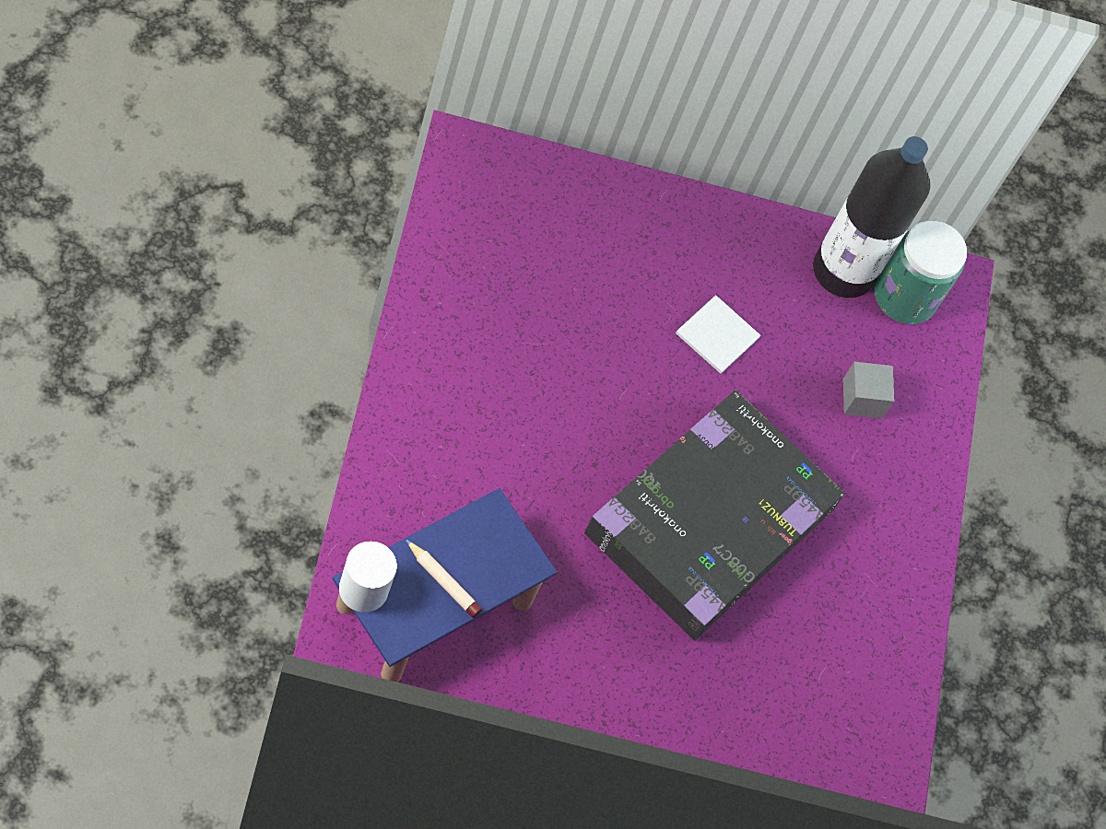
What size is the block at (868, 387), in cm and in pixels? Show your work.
Physical size ≈ 6.9 cm
Opposite edges: (865, 416), (871, 364)
Size in the image = √((871 - 865)² + (416 - 364)²) = 52 px
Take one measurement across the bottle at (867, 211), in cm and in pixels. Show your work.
Physical size ≈ 8.7 cm
Opposite edges: (846, 199), (905, 232)
Size in the image = √((905 - 846)² + (232 - 199)²) = 68 px
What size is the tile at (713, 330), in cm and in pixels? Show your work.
Physical size ≈ 7.9 cm
Opposite edges: (695, 314), (740, 354)
Size in the image = √((740 - 695)² + (354 - 314)²) = 60 px
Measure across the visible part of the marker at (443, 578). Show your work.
Physical size ≈ 12.3 cm
Opposite edges: (406, 540), (477, 613)
Size in the image = √((477 - 406)² + (613 - 540)²) = 102 px
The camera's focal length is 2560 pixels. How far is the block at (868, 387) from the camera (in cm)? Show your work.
Distance = focal length · physical size / size in the image = 2560 · 6.9 / 52 = 339.7 cm
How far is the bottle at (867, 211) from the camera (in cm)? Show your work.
Distance = focal length · physical size / size in the image = 2560 · 8.7 / 68 = 327.5 cm
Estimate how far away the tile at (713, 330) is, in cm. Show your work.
Distance = focal length · physical size / size in the image = 2560 · 7.9 / 60 = 337.1 cm
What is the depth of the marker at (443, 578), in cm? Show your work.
Distance = focal length · physical size / size in the image = 2560 · 12.3 / 102 = 308.7 cm
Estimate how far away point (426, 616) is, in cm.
301.7
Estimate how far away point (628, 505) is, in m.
3.174
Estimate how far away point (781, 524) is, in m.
3.202
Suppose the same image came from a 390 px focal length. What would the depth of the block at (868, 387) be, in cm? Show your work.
Distance = focal length · physical size / size in the image = 390 · 6.9 / 52 = 51.8 cm
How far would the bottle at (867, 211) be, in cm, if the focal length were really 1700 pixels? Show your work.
Distance = focal length · physical size / size in the image = 1700 · 8.7 / 68 = 217.5 cm
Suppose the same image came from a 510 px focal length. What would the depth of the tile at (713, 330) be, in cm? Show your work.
Distance = focal length · physical size / size in the image = 510 · 7.9 / 60 = 67.2 cm
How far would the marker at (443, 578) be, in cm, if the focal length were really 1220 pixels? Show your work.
Distance = focal length · physical size / size in the image = 1220 · 12.3 / 102 = 147.1 cm
